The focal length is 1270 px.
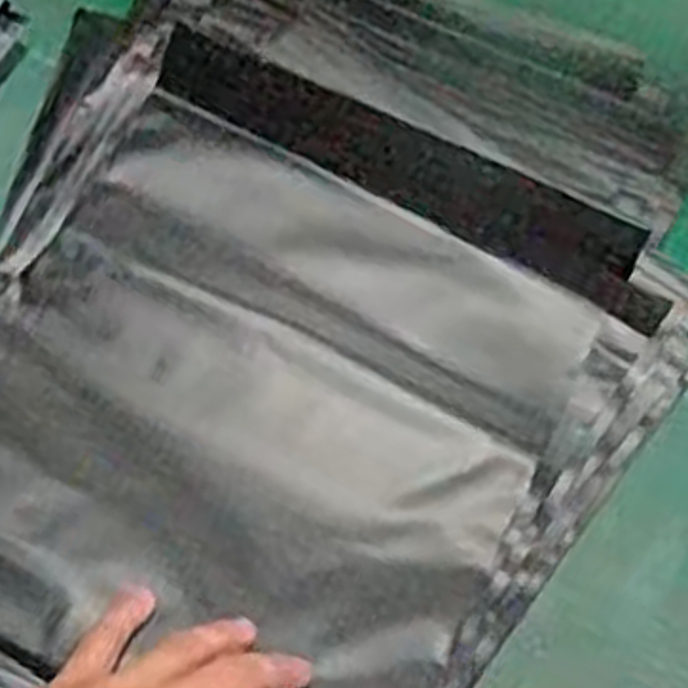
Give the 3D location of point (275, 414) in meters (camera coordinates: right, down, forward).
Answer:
(-0.033, 0.034, 0.607)

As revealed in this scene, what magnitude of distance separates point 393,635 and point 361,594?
0.024 metres

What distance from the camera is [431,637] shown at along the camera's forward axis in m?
0.568

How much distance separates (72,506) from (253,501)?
83 millimetres

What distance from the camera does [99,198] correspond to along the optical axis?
25.36 inches

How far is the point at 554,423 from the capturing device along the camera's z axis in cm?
61.7

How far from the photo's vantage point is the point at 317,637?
0.560 metres

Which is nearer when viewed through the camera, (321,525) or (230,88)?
(321,525)

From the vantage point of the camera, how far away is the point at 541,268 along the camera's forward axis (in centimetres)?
64.8

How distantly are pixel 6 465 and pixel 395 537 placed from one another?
182 millimetres

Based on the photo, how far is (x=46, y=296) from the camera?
61.3 cm

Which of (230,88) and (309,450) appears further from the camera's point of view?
(230,88)

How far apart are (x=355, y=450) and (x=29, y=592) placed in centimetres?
16.3

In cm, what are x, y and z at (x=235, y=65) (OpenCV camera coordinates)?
(-5.8, -14.8, 68.8)

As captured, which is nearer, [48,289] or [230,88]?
[48,289]

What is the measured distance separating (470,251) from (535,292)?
38 millimetres

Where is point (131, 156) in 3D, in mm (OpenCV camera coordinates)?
(-110, -97, 666)

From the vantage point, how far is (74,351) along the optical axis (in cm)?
60.7

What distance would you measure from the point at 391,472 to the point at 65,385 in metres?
0.160

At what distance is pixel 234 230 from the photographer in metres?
0.649

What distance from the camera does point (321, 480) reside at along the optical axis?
0.593m
